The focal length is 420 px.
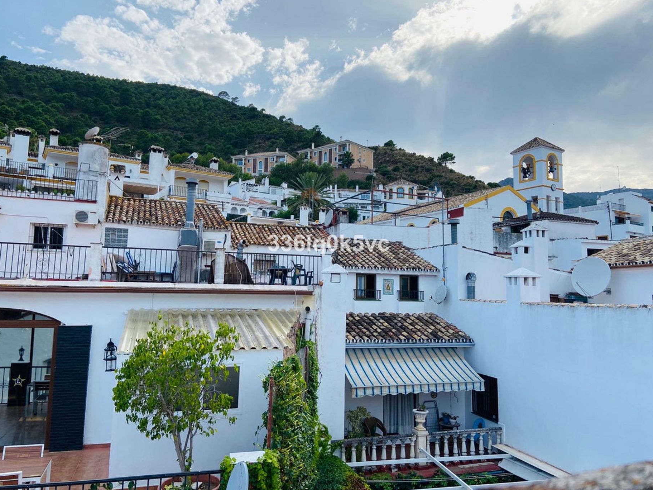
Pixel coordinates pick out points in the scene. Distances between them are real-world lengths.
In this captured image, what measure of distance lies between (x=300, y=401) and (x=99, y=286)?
24.2ft

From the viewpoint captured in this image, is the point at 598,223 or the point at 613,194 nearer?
the point at 598,223

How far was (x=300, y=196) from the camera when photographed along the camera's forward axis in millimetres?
71790

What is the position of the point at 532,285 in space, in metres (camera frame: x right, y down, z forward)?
(7.98, 1.58, 16.24)

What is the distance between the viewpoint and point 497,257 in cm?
2215

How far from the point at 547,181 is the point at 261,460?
52.1 meters

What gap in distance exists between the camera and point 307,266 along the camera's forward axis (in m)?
19.4

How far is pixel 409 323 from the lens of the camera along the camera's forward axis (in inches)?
771

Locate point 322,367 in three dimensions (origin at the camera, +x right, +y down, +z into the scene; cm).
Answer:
(-12, 403, 1386)

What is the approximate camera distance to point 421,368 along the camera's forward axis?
57.2 ft

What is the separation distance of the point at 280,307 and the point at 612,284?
53.8ft

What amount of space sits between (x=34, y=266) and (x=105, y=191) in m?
4.49

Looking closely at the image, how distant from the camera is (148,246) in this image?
20056mm

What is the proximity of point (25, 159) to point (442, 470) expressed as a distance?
4615 cm

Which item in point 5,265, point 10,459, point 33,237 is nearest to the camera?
point 10,459

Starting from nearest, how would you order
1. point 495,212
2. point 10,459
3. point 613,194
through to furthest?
point 10,459 < point 495,212 < point 613,194

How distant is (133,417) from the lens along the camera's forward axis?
910 cm

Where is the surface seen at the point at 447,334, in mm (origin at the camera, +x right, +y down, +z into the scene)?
(5410, 4006, 18700)

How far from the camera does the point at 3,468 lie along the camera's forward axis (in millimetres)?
9169

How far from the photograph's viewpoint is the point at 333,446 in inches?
532

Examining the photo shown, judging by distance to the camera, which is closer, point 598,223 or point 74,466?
point 74,466

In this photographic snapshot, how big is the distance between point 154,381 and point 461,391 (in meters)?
14.0

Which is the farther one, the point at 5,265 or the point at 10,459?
the point at 5,265
